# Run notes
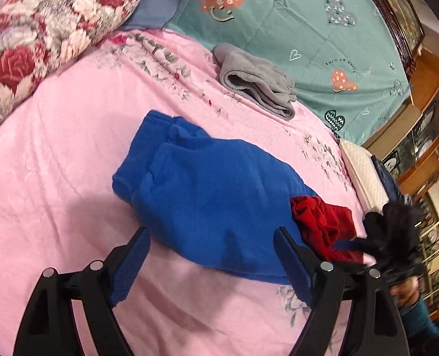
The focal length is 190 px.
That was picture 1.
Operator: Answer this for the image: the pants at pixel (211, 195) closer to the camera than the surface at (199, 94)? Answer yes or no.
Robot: yes
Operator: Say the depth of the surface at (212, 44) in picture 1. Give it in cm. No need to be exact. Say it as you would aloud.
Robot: fifty centimetres
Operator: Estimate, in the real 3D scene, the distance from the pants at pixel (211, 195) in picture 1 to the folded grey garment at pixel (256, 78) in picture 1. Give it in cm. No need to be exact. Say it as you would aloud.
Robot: thirty-two centimetres
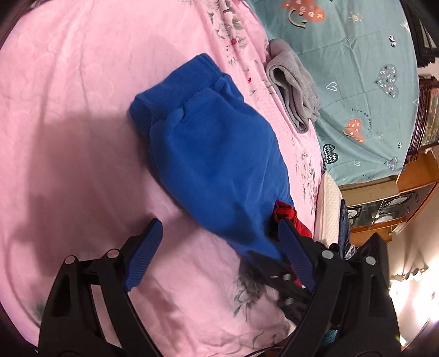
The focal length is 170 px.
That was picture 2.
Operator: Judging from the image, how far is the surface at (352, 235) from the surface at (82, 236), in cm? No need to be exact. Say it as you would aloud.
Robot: two hundred fifty-four centimetres
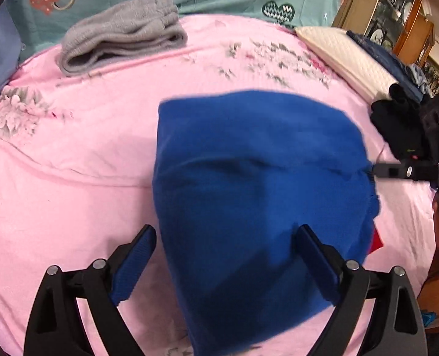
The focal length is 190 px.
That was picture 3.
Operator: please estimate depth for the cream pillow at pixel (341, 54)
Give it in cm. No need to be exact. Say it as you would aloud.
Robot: forty centimetres
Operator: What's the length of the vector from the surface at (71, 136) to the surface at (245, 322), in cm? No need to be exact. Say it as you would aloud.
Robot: twenty-six centimetres
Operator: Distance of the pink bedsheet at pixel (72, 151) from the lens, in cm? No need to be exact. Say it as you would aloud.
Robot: seventeen centimetres
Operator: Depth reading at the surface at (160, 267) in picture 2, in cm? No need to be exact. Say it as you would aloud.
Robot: eleven centimetres
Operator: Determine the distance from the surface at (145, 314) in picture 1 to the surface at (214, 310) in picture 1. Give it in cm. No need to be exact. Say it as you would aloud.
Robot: six centimetres
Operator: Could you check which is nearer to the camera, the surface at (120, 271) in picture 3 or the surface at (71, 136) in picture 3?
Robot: the surface at (120, 271) in picture 3
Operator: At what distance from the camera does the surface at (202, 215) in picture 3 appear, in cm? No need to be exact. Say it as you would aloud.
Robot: eleven centimetres
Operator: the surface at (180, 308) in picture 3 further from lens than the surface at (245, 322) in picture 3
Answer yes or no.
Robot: yes
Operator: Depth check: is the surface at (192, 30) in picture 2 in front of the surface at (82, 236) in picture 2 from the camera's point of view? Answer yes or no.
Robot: no
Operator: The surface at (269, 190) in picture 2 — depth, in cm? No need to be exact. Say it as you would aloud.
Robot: twenty-two centimetres
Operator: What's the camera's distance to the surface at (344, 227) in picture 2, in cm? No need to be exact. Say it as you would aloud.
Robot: seventy-two centimetres
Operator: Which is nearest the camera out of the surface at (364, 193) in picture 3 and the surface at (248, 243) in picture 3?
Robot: the surface at (248, 243) in picture 3
